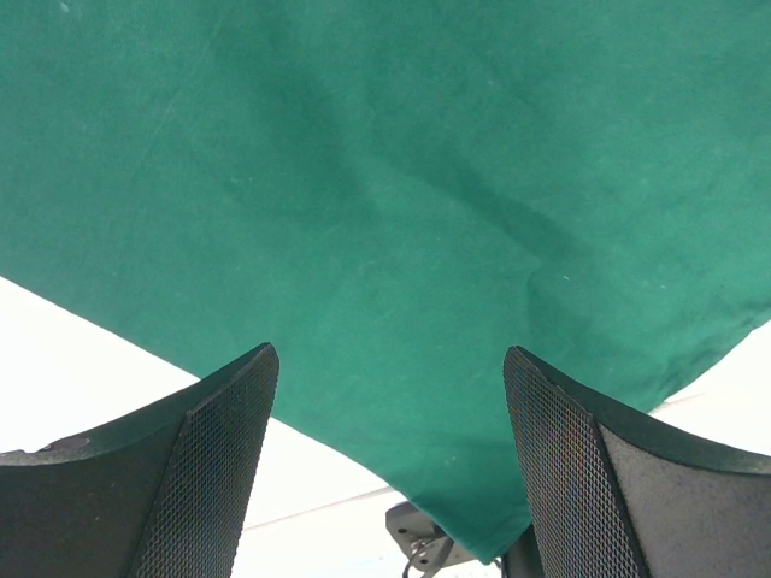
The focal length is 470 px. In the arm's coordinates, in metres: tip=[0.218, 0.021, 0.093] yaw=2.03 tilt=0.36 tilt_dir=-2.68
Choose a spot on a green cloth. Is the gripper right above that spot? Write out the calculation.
Green cloth: at (400, 189)
Spot straight below the gripper: (392, 248)
Gap right in the picture ≈ 0.003 m
Gap up in the picture ≈ 0.030 m
Picture right, in the arm's axes = (cos(yaw), sin(yaw)) = (cos(2.03), sin(2.03)) = (-0.443, 0.896)
Picture up, in the arm's axes = (-sin(yaw), cos(yaw)) = (-0.896, -0.443)
Move = gap right * picture right + gap up * picture up = 0.003 * (-0.443, 0.896) + 0.030 * (-0.896, -0.443) = (-0.028, -0.011) m
New position = tip + move = (0.218, 0.021) + (-0.028, -0.011) = (0.190, 0.010) m
Distance to move = sqrt((-0.028)^2 + (-0.011)^2) = 0.030 m
Lined up (within 0.02 m)? 0.030 >= 0.02, so no
